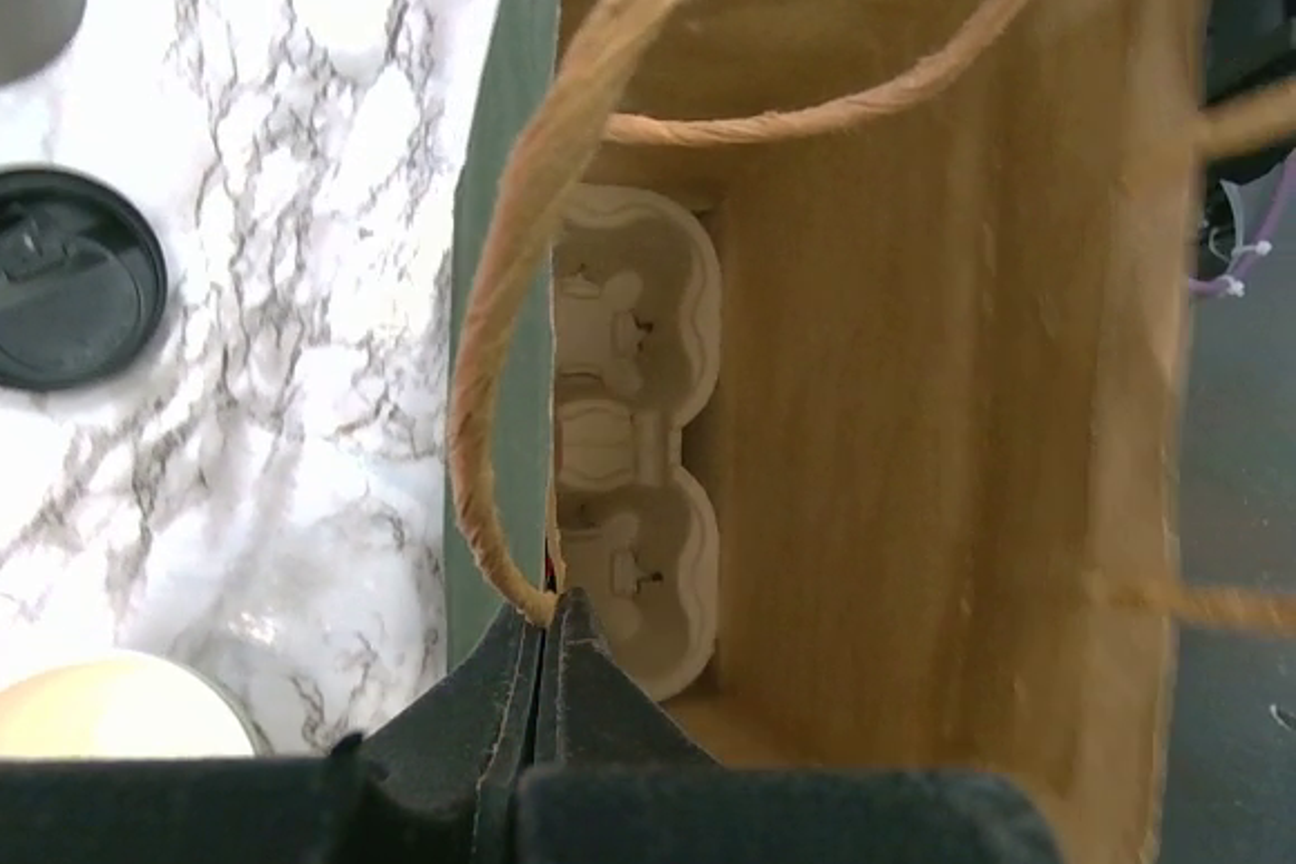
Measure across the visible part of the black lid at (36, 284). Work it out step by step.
Physical span ≈ 8.9 cm
Edge pixels: (36, 168), (36, 389)
Span in the image = 389 − 168 = 221 px
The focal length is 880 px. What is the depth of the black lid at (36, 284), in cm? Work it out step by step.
Depth = focal length × physical span ÷ span in the image = 880 × 8.9 ÷ 221 = 35.4 cm
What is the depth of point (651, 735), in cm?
8.4
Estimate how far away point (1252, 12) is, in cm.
39.4
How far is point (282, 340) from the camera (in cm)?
38.4
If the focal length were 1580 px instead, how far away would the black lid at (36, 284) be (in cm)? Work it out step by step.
Depth = focal length × physical span ÷ span in the image = 1580 × 8.9 ÷ 221 = 63.6 cm
